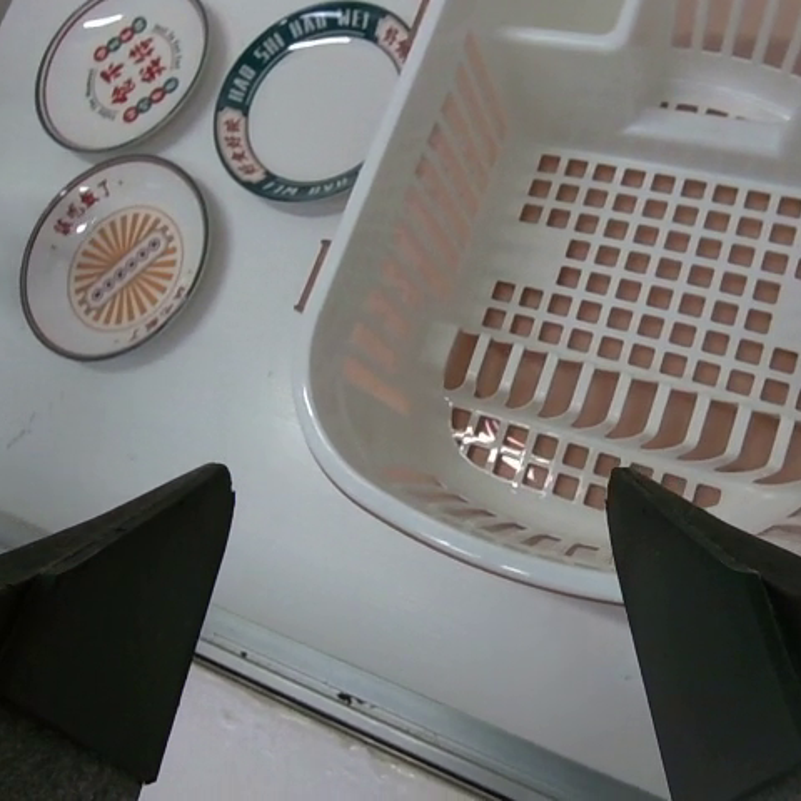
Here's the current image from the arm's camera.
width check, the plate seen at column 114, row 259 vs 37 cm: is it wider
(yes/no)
no
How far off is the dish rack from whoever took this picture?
47.0 cm
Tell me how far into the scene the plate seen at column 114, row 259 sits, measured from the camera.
60.0 cm
